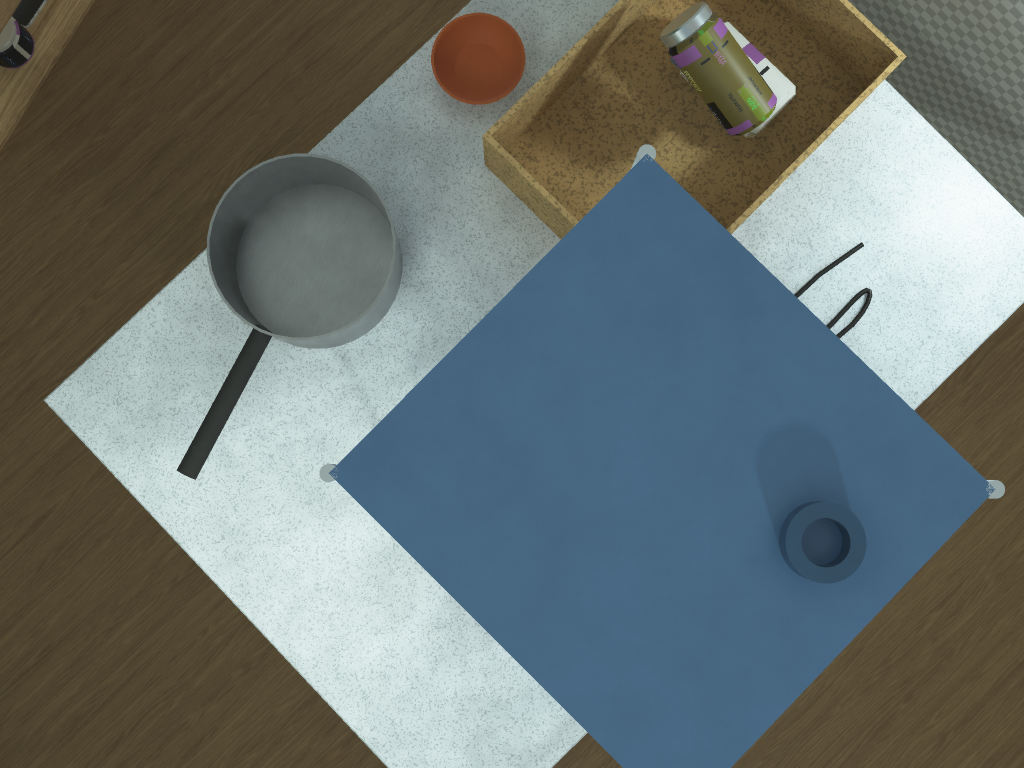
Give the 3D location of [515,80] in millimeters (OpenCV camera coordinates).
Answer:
(4, -347, 1364)

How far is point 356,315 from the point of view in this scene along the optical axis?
1.367m

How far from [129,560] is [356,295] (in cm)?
113.9

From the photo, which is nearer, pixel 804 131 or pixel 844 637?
pixel 844 637

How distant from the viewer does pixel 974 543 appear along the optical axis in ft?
7.463

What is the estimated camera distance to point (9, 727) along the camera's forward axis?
224.3 cm

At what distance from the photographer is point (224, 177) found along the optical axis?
7.614 feet

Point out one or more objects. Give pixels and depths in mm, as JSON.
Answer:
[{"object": "jar", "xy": [719, 69], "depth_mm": 1238}, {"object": "pot", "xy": [296, 267], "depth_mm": 1371}]

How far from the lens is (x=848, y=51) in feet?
4.421

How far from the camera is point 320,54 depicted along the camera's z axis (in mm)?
2339

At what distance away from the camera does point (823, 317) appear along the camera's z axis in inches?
54.04

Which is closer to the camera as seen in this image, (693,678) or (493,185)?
(693,678)

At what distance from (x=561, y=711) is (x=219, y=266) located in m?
0.621

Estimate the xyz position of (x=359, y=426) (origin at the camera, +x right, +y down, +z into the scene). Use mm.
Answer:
(-174, 48, 1362)

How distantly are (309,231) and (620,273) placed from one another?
65.0cm

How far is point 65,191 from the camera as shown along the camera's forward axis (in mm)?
2318

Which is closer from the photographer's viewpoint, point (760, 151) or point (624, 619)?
point (624, 619)

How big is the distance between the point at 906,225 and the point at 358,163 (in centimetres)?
63.8
